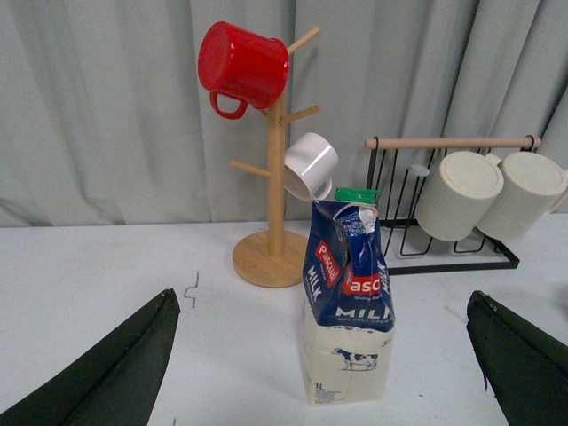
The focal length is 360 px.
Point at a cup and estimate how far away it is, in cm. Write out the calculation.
Pixel: (243, 66)
Endpoints: (198, 60), (283, 89)
Size in the image = √((283 - 198)² + (89 - 60)²) = 90 px
True size ≈ 9.1 cm
Depth = focal length × true size / size in the image = 360 × 9.1 / 90 = 36.4 cm
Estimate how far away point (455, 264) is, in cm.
51.4
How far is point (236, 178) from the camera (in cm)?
54.6
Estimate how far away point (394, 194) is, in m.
0.577
